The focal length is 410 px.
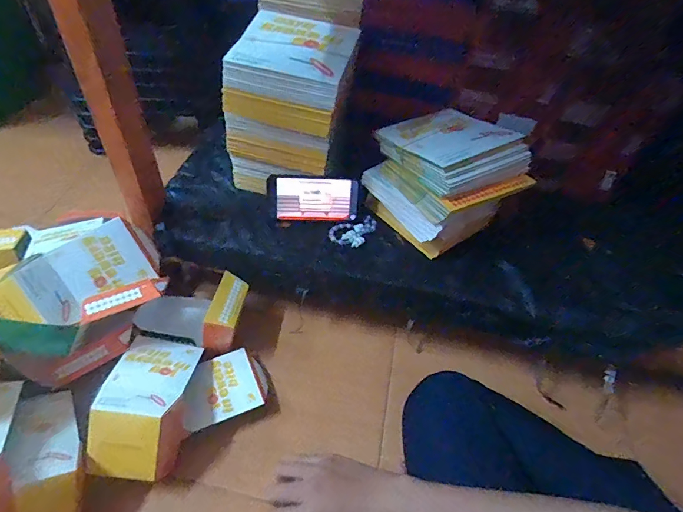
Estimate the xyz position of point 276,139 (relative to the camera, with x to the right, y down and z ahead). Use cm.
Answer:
(-10.8, -19.3, 67.4)

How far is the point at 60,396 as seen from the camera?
1.850ft

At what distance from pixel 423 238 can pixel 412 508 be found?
389 millimetres

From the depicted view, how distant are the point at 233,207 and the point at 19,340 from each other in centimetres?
36.0

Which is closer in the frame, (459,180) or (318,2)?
(459,180)

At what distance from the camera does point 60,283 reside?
1.825 feet

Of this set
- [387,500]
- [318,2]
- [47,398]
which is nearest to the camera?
[387,500]

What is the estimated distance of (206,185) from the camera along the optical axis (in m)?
0.759

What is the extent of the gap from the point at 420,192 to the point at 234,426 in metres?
0.460

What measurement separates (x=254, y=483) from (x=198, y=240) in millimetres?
382

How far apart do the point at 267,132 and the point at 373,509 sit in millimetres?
549

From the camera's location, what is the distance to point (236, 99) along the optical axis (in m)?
0.634

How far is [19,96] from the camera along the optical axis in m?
1.029

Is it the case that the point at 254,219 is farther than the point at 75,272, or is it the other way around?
the point at 254,219

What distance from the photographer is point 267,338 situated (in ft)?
2.308

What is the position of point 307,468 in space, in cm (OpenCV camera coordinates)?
(-3.7, 22.9, 43.6)

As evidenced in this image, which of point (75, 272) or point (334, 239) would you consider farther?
point (334, 239)

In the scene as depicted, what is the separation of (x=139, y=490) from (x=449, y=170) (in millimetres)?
617

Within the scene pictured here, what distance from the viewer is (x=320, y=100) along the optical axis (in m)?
0.604

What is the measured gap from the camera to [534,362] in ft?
2.311

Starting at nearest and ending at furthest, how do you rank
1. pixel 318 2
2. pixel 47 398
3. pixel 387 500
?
1. pixel 387 500
2. pixel 47 398
3. pixel 318 2

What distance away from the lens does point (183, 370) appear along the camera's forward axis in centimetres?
59.8

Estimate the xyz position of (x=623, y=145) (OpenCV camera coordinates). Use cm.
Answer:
(42.8, -16.9, 63.6)
